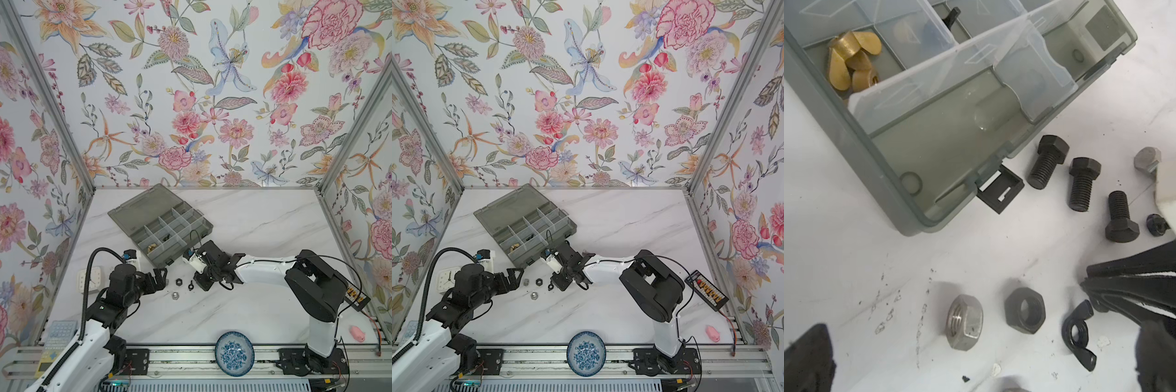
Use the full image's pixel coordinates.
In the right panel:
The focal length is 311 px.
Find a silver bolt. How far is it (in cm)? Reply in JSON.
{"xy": [1147, 159], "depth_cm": 32.1}
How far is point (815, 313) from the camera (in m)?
0.156
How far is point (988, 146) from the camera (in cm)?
24.2
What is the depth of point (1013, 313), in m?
0.198
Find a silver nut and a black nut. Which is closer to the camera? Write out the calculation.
Silver nut: at (965, 323), depth ≈ 16.7 cm
Black nut: at (1023, 309), depth ≈ 20.1 cm
Depths: 16.7 < 20.1
Closer: silver nut
